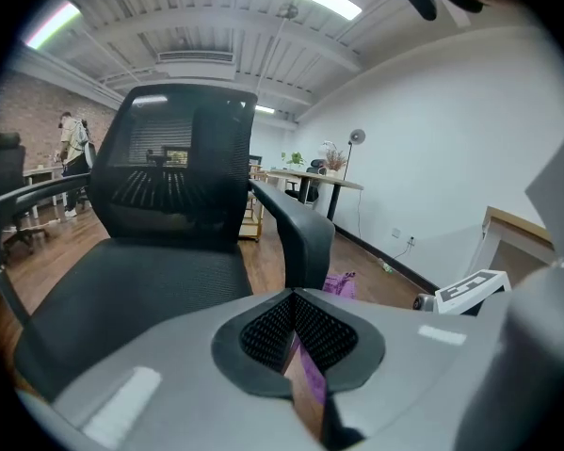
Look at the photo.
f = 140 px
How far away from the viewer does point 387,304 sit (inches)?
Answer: around 31.4 inches
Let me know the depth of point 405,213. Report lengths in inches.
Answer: around 46.6 inches
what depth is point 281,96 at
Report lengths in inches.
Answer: around 104.0 inches
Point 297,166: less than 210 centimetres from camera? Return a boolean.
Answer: true
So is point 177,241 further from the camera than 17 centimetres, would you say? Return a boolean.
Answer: true
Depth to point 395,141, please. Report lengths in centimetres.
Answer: around 120.8 centimetres
